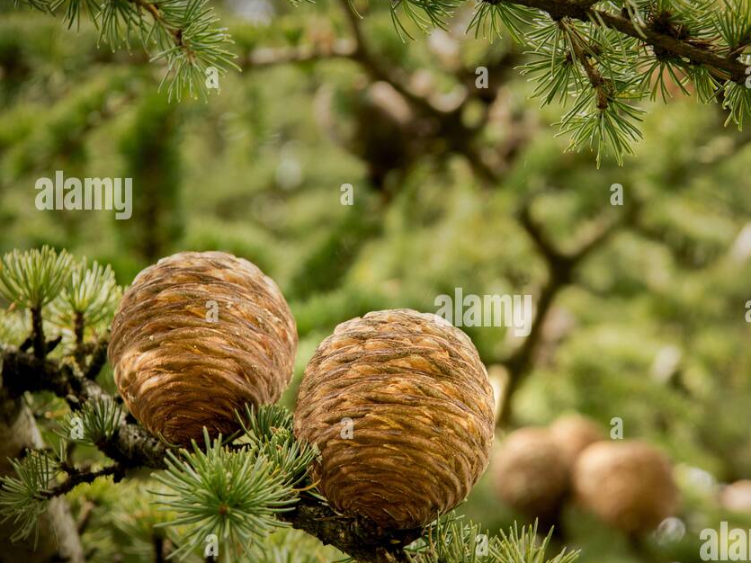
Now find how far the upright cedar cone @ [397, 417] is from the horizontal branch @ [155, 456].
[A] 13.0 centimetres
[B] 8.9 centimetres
[B] 8.9 centimetres
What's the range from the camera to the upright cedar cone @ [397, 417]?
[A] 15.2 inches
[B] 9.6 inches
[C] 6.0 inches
[A] 15.2 inches
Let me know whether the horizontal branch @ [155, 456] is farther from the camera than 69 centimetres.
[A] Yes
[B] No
[B] No
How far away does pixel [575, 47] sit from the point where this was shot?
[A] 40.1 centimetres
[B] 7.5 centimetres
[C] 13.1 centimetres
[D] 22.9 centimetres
[A] 40.1 centimetres
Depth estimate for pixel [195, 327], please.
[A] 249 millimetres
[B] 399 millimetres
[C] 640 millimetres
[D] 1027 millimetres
[B] 399 millimetres
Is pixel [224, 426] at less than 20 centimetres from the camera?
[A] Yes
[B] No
[B] No
